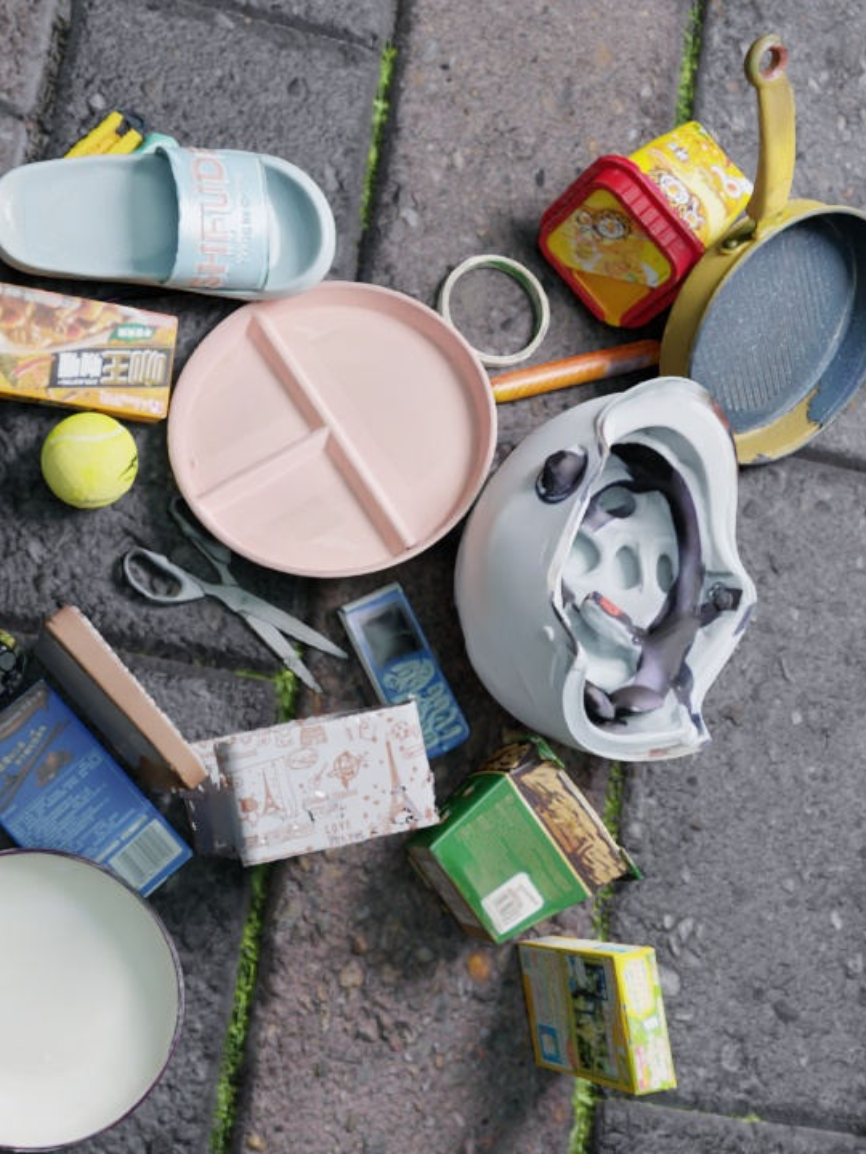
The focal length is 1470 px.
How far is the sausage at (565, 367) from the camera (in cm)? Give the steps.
Edges: (492, 391), (660, 350)
Physical span across the line of sight: about 13.1 cm
Apparent span = sqrt((660 - 492)^2 + (391 - 350)^2) = 173 px
Depth = focal length * physical span / apparent span = 1470 * 13.1 / 173 = 111.3 cm
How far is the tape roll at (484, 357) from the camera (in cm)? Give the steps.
Edges: (457, 265), (534, 352)
Physical span across the line of sight: about 8.9 cm
Apparent span = sqrt((534 - 457)^2 + (352 - 265)^2) = 116 px
Depth = focal length * physical span / apparent span = 1470 * 8.9 / 116 = 112.8 cm
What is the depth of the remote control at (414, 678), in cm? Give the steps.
Edges: (367, 594), (444, 753)
Physical span across the line of sight: about 12.6 cm
Apparent span = sqrt((444 - 367)^2 + (753 - 594)^2) = 177 px
Depth = focal length * physical span / apparent span = 1470 * 12.6 / 177 = 104.6 cm
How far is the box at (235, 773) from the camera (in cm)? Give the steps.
Edges: (49, 673), (434, 786)
Physical span across the line of sight: about 25.6 cm
Apparent span = sqrt((434 - 49)^2 + (786 - 673)^2) = 401 px
Depth = focal length * physical span / apparent span = 1470 * 25.6 / 401 = 93.8 cm
